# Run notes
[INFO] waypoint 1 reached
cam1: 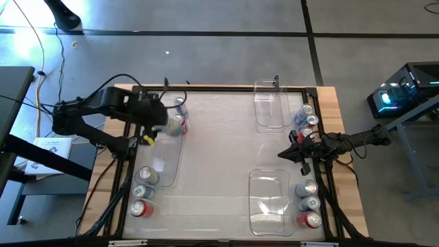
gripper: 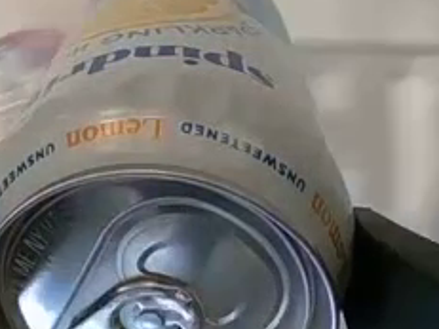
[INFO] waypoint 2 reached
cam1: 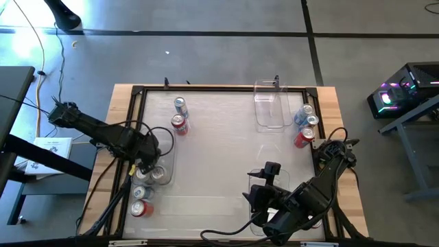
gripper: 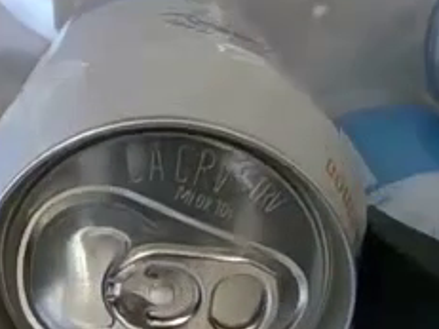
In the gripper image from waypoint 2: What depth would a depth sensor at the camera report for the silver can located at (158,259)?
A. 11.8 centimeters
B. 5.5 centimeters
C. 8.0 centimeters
C. 8.0 centimeters
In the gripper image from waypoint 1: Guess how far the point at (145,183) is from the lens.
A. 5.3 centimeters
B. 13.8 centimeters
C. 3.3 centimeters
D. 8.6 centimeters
D. 8.6 centimeters
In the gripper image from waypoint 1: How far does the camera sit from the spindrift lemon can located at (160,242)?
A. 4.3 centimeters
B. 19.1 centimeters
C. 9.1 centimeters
C. 9.1 centimeters
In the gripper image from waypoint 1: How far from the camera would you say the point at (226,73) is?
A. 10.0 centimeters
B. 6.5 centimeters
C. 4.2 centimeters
A. 10.0 centimeters
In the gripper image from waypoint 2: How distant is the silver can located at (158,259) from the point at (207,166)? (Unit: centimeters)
1.4 centimeters.
